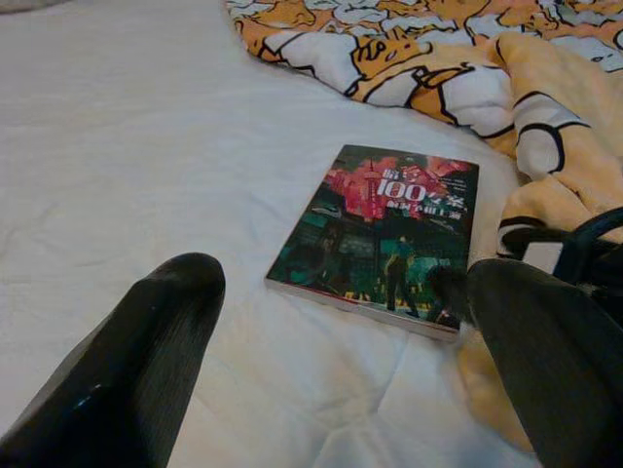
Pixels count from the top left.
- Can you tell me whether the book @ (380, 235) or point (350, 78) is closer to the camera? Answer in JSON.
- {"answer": "book @ (380, 235)"}
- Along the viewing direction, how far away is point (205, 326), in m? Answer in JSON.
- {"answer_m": 0.091}
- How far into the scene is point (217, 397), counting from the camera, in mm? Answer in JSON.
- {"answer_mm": 245}
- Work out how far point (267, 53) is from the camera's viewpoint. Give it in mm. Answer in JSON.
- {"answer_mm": 581}
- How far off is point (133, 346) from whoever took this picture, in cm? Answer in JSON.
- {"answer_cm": 6.2}
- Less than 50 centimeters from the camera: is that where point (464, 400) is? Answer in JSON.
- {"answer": true}
